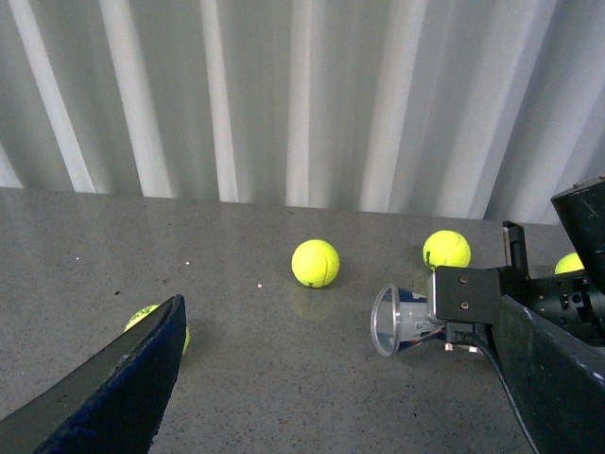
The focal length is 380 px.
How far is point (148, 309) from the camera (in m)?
0.425
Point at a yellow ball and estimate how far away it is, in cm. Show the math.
Location: (316, 262)
Edge pixels: (315, 239), (315, 287)
Span in pixels = 287 − 239 = 48 px
True span ≈ 6.6 cm
Depth = focal length × true span / span in pixels = 380 × 6.6 / 48 = 52.2 cm
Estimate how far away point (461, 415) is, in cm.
38.2
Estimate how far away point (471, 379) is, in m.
0.422
